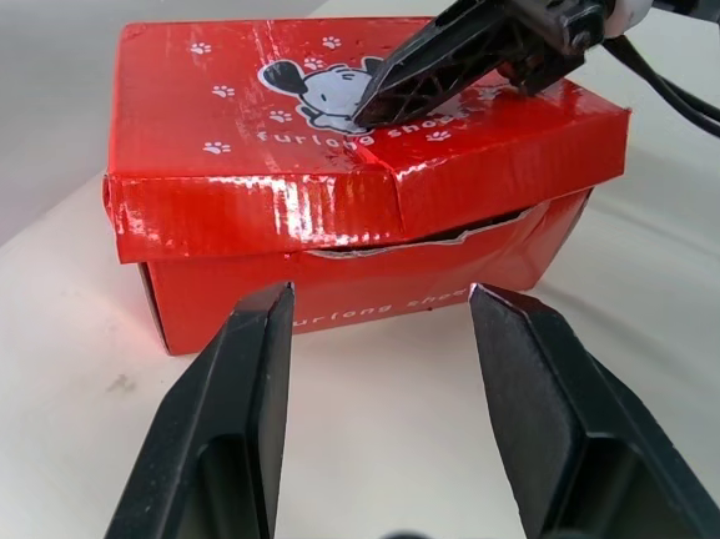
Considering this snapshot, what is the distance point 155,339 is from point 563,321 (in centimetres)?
19.0

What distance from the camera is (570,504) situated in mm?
67

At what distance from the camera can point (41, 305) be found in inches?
8.70

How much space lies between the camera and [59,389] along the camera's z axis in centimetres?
19.7

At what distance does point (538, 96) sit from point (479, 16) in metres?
0.05

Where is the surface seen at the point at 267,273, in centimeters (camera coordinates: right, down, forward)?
(-3.5, 0.2, 18.7)

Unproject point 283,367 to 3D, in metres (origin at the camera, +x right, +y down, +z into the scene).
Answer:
(-0.013, 0.017, 0.084)

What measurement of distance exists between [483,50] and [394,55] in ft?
0.11

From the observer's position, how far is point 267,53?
0.23 meters

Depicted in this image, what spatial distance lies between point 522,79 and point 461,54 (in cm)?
3.7

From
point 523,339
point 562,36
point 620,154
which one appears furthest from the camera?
point 620,154

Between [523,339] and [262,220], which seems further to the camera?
[262,220]

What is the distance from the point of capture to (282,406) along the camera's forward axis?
8.0 centimetres

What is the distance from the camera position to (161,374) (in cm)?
20.9

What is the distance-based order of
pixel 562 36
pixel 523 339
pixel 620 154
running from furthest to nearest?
pixel 620 154 > pixel 562 36 > pixel 523 339

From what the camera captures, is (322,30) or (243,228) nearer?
(243,228)

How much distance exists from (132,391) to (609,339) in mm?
222

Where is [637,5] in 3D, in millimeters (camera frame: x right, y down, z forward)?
(96, -92, 173)

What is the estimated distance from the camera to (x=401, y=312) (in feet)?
0.79

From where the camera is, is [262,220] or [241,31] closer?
[262,220]

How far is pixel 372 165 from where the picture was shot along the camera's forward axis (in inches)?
6.96

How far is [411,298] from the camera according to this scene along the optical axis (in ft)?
0.76

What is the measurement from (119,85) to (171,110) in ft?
0.11
